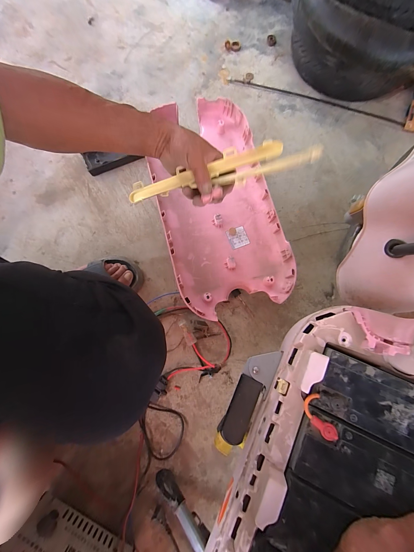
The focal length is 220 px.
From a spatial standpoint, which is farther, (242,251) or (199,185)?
(242,251)

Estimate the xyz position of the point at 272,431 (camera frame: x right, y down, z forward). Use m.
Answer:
(0.086, 0.204, 0.291)

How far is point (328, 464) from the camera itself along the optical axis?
10.17 inches

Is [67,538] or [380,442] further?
[67,538]

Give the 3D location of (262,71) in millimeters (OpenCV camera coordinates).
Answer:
(177, -655, 708)

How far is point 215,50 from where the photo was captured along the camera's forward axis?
0.723 m

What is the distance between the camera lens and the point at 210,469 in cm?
49.9

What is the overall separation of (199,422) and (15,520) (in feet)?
1.231

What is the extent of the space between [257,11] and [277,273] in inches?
36.56

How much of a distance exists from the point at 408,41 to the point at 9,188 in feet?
3.537

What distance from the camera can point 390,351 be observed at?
0.885ft

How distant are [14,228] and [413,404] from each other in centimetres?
87.2

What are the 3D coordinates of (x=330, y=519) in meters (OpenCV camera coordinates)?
(0.136, 0.267, 0.243)

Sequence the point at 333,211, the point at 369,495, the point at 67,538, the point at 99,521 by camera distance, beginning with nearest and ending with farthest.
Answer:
the point at 369,495
the point at 67,538
the point at 99,521
the point at 333,211

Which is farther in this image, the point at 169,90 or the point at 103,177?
the point at 169,90

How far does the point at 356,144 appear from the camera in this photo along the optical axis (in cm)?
67.1

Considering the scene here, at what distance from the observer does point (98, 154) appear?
609 millimetres

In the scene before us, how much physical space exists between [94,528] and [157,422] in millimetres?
227

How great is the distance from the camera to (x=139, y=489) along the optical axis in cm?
48.5

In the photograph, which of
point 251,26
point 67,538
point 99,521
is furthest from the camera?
point 251,26

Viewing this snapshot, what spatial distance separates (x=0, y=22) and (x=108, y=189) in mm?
738

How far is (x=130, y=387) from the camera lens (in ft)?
0.622

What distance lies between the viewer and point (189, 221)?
21.27 inches
